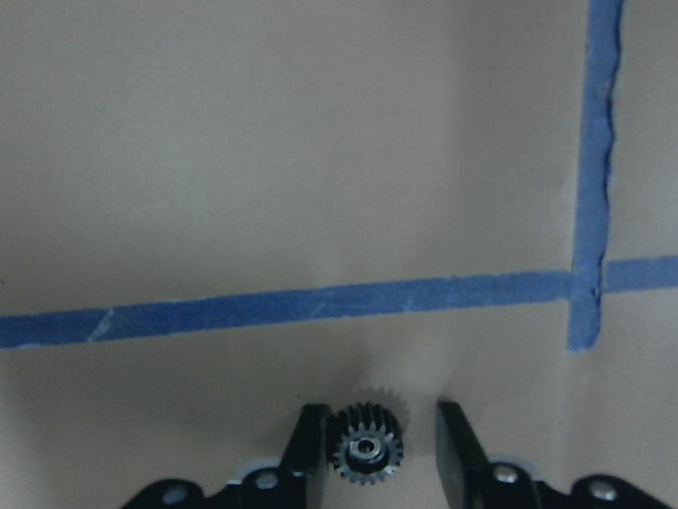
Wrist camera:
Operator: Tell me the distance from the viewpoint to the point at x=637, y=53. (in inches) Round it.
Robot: 5 inches
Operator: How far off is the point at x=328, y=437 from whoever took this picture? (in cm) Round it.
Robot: 15 centimeters
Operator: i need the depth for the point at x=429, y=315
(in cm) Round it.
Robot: 14 centimeters
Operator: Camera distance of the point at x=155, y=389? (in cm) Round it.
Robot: 15 centimeters
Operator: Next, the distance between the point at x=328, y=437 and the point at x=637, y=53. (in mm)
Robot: 137 millimeters
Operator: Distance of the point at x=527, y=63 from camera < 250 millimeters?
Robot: Yep
